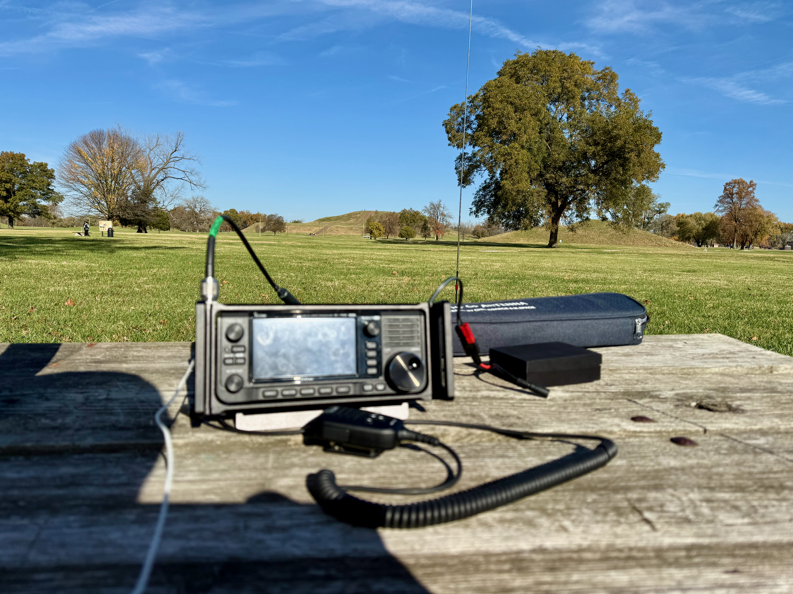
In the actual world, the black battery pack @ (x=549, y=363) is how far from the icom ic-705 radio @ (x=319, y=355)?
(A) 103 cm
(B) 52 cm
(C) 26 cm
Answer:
(C)
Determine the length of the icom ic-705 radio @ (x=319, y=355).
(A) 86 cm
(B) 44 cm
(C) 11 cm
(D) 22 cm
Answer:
(D)
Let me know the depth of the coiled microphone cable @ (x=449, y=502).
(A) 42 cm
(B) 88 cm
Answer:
(A)
